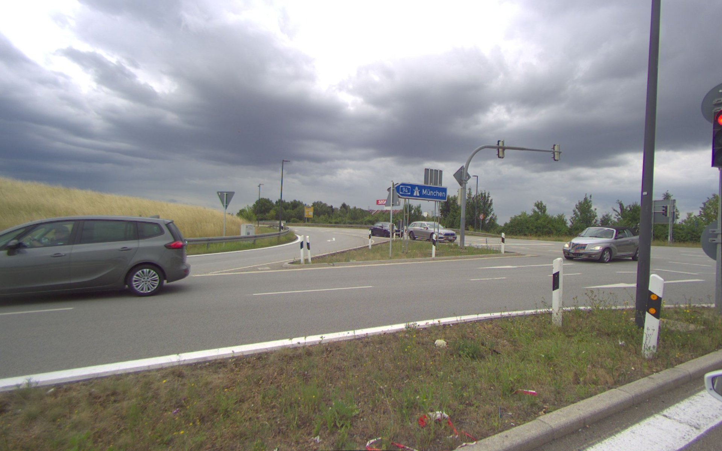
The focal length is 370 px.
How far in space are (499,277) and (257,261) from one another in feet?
27.2

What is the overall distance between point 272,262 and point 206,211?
914 inches

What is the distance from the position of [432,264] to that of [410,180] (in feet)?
22.8

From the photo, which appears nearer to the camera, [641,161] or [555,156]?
[641,161]

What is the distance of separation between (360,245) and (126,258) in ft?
45.4

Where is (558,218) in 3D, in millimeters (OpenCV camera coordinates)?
(23196, -1076, 44019)

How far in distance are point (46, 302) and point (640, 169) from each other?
10096mm

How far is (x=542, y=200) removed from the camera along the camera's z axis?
45.3 m

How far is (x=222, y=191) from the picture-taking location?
21693 millimetres

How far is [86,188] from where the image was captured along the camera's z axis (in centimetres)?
3431

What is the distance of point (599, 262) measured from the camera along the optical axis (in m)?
14.5

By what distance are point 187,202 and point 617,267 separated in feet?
121

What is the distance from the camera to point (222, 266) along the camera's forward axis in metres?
12.3

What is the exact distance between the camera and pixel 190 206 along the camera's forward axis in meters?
34.9

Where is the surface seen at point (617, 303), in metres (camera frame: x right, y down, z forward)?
(4.94, 1.41, 7.22)

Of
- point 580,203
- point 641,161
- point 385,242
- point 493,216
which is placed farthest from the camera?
point 493,216

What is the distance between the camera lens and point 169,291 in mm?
7940

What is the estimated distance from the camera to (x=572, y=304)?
7.02 metres

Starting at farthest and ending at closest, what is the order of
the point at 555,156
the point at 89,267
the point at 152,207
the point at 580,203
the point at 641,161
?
the point at 580,203
the point at 152,207
the point at 555,156
the point at 89,267
the point at 641,161

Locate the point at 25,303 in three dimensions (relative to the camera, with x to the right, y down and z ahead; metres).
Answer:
(-6.12, 1.30, 6.70)

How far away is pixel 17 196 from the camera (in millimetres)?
23430

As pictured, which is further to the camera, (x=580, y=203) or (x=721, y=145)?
(x=580, y=203)

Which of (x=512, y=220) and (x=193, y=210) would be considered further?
(x=512, y=220)
